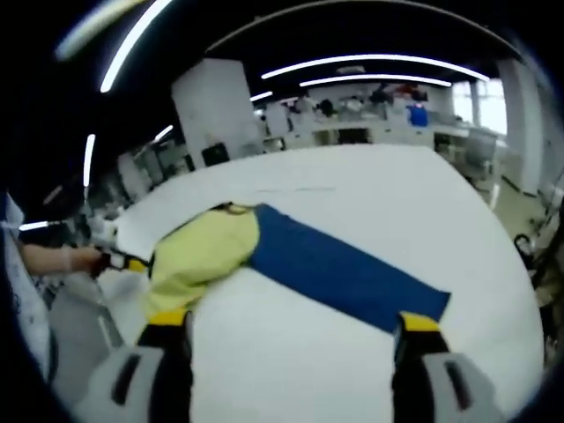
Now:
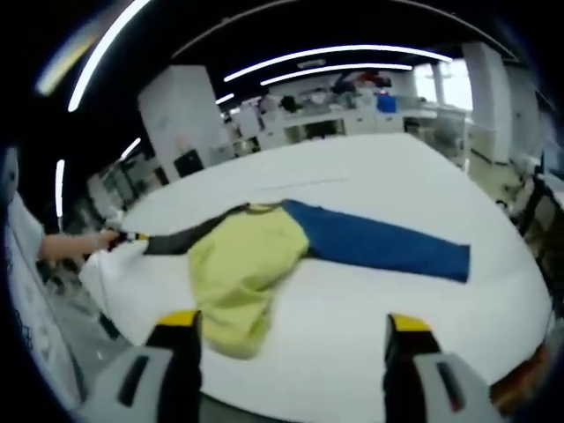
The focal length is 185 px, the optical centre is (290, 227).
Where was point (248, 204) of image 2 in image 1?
[230, 204]
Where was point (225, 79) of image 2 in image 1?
[262, 77]
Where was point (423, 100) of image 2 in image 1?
[458, 118]
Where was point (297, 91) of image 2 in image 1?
[336, 96]
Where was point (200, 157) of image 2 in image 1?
[227, 150]
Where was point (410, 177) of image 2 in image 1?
[408, 194]
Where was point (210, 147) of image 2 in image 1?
[238, 142]
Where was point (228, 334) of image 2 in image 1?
[155, 314]
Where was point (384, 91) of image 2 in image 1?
[420, 105]
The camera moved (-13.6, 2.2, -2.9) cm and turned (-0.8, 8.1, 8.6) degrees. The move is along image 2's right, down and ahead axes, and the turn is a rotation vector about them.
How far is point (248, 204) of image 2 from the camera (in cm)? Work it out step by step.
Same point in image 1: (230, 204)
Lens distortion: small
Without the rotation = (230, 204) rotated by (0.8, -8.1, -8.6) degrees = (196, 212)
Parallax in x = 196 - 248 = -52 px
Pixels from centre = 196 - 290 = -94 px
Depth = (focal length * move right - pixels from centre * move ahead) / parallax = (185 * (-13.6) - (-94) * (-2.9)) / (-52) = (-2516 - 272.6) / (-52) = -2788.6 / (-52) = 53.6 cm
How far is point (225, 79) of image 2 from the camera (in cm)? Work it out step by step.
Same point in image 1: (262, 77)
Lens distortion: too large to triangulate
Depth ≈ 356.5 cm
